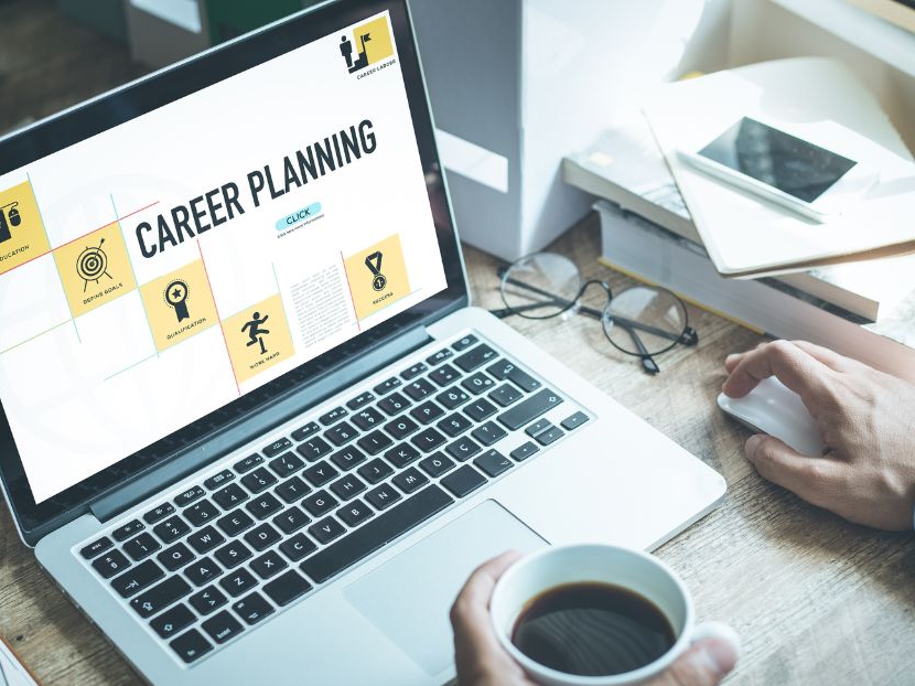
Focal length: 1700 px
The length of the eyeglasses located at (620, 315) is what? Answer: The length of the eyeglasses located at (620, 315) is about 12.8 centimetres.
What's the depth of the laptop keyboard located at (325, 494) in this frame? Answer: Looking through the camera, the laptop keyboard located at (325, 494) is about 89.4 centimetres away.
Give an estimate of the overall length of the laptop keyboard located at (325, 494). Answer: In the real world, the longest dimension of the laptop keyboard located at (325, 494) is about 24.8 centimetres.
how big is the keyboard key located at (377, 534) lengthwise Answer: The longest measurement of the keyboard key located at (377, 534) is around 10.2 centimetres.
